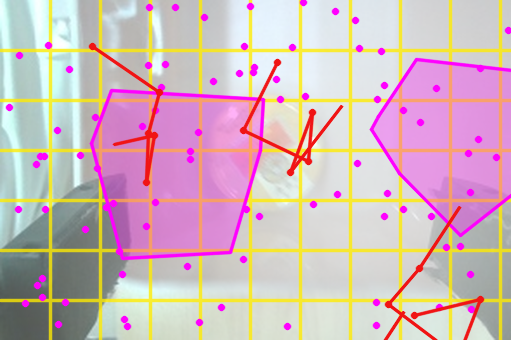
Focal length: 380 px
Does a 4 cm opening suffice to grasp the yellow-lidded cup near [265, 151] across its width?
No.
